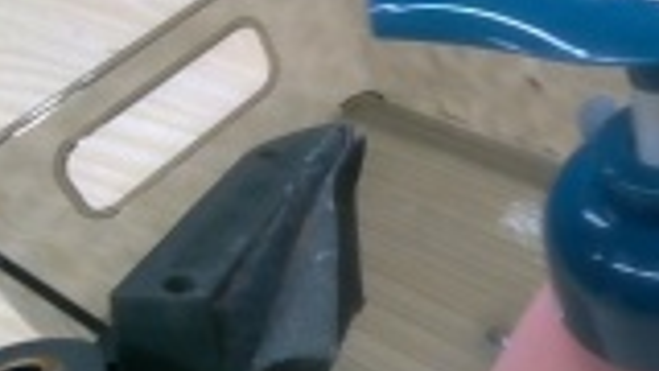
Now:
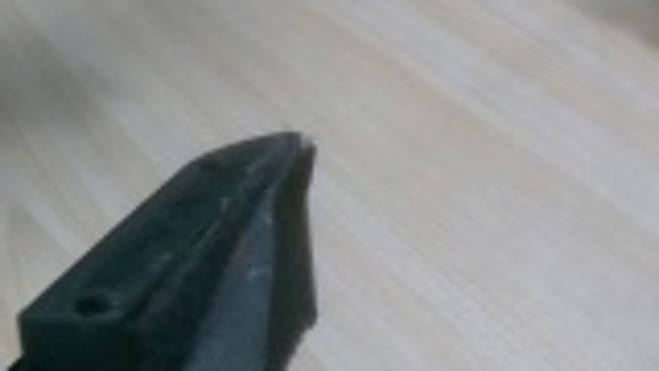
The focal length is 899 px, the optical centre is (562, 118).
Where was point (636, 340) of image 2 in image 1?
out of view
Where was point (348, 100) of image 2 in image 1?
out of view
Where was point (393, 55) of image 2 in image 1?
out of view
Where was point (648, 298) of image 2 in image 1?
out of view
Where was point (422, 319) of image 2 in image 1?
out of view
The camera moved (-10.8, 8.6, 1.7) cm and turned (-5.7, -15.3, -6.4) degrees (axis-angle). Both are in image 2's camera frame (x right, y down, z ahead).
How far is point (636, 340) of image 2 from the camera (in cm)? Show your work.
Match in image 1: out of view, so can't triangulate
Estimated depth ≈ 20.8 cm
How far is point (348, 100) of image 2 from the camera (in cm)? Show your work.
Match in image 1: out of view, so can't triangulate
Estimated depth ≈ 29.8 cm
